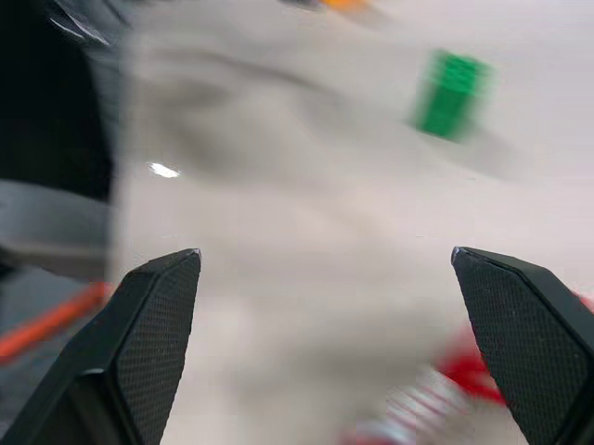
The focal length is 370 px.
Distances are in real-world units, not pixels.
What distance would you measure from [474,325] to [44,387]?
90mm

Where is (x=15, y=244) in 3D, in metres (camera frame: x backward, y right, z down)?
(-0.347, -0.265, 0.021)

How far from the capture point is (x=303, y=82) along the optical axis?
0.833 ft

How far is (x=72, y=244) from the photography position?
0.398 meters

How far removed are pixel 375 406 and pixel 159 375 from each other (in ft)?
0.312

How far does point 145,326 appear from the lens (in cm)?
6.5

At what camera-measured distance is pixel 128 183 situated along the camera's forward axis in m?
0.211

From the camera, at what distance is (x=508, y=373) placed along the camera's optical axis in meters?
0.075

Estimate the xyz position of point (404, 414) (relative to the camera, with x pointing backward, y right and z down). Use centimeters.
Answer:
(-13.6, 4.2, 7.2)

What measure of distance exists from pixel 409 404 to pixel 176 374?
0.320 feet

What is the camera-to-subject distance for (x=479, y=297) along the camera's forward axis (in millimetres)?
88

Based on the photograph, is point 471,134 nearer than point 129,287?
No

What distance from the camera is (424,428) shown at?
135 millimetres

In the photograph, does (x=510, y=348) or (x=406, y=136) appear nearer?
(x=510, y=348)

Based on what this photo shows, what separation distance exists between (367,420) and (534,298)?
89 mm

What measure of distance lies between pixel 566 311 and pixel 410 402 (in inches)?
3.54

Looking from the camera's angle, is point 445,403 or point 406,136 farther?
point 406,136

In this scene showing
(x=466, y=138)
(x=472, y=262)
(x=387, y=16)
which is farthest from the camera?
(x=387, y=16)

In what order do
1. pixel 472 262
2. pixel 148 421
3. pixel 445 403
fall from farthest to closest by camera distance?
1. pixel 445 403
2. pixel 472 262
3. pixel 148 421

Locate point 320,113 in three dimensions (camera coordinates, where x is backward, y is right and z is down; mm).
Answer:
(-239, 19, -71)

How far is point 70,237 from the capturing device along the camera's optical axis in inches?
15.58

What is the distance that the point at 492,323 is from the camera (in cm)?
8.2
